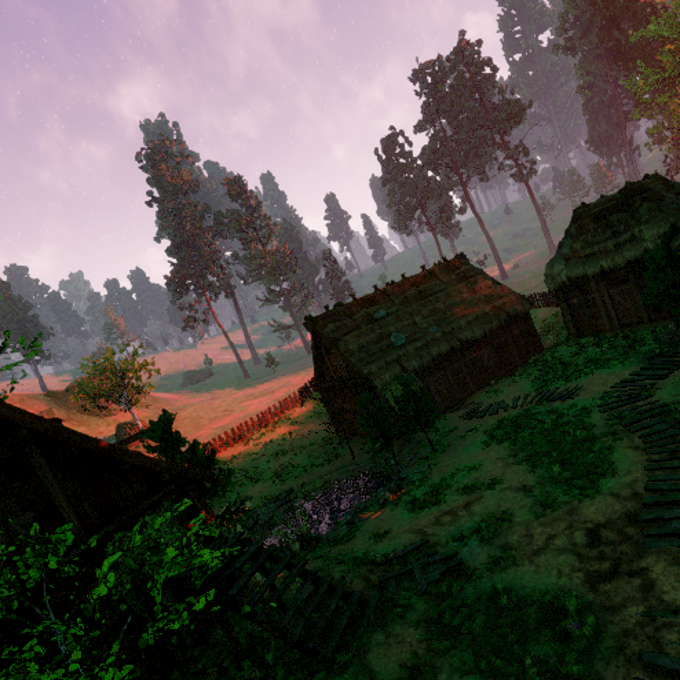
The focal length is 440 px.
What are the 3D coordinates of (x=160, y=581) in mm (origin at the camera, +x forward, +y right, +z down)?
(6797, -2814, 3817)

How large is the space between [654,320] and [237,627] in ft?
72.0

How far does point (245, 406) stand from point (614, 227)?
4170 cm

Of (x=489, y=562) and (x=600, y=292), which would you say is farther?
(x=600, y=292)

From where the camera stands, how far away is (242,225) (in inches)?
2972

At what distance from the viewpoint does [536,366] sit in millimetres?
22976

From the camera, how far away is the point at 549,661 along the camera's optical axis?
574 cm

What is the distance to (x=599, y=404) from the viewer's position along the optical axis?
14360 millimetres

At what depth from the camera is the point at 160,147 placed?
79.3m

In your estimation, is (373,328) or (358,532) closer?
(358,532)

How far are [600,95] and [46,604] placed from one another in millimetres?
88498

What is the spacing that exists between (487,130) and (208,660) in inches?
3193

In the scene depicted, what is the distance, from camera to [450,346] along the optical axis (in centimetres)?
2475

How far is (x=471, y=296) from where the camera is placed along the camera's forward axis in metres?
27.7

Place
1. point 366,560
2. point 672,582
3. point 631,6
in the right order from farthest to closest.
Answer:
point 631,6 → point 366,560 → point 672,582

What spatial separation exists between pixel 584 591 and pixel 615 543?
1409 millimetres

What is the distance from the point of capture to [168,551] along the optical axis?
7.26m

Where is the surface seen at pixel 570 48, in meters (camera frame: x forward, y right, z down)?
(69.57, 35.54, -44.32)

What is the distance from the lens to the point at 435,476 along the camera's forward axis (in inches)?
608

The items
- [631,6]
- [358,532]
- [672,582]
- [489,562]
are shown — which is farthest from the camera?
[631,6]

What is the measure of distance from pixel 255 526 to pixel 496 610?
47.8ft

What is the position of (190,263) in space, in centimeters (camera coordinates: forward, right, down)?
(7545, -2447, -1224)

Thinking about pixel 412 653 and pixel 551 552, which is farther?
pixel 551 552
